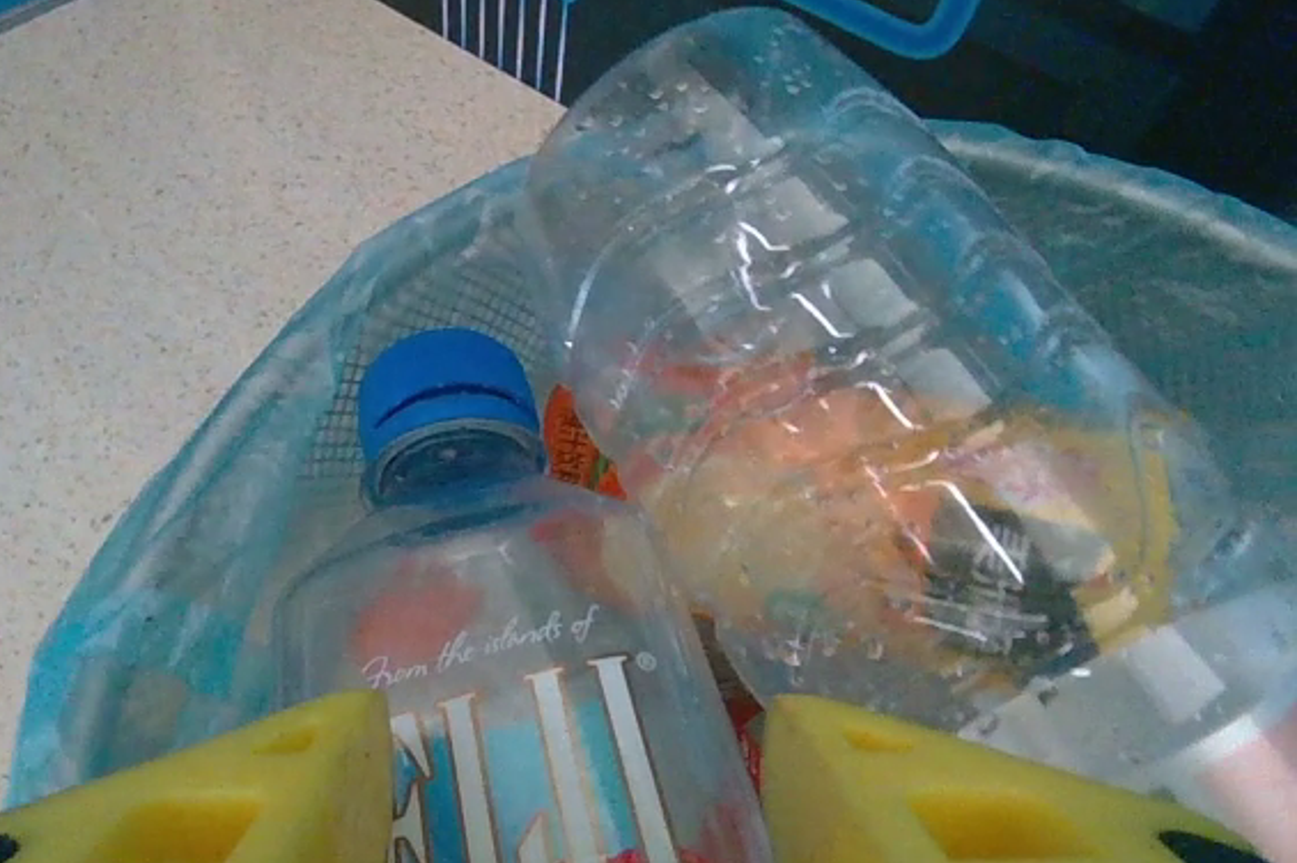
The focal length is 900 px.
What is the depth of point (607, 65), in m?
0.593
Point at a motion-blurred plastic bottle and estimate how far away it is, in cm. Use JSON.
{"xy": [549, 710], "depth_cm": 11.7}
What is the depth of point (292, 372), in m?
0.156
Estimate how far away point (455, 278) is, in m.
0.180
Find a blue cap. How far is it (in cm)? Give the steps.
Position in the image: (448, 375)
Opposite edges: (358, 401), (524, 375)
Apparent span = sqrt((524 - 358)^2 + (401 - 375)^2) = 168 px
Physical span: about 3.0 cm
Distance = focal length * physical span / apparent span = 900 * 3.0 / 168 = 16.1 cm
